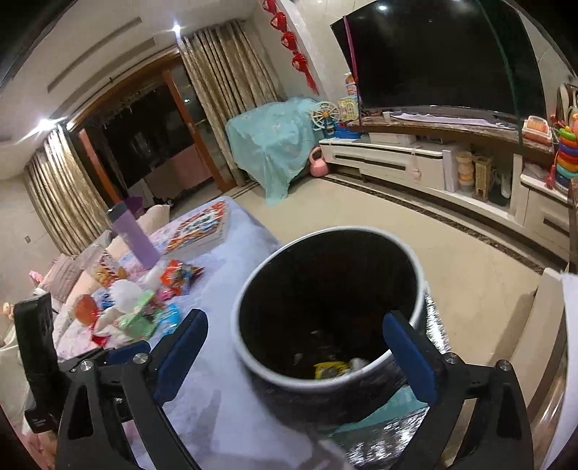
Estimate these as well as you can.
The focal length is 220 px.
Which is at less depth: point (x=377, y=75) or the trash bin @ (x=253, y=325)? Not visible? Then just say "n/a". Going with the trash bin @ (x=253, y=325).
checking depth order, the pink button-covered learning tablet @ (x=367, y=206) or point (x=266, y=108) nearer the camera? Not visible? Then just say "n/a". n/a
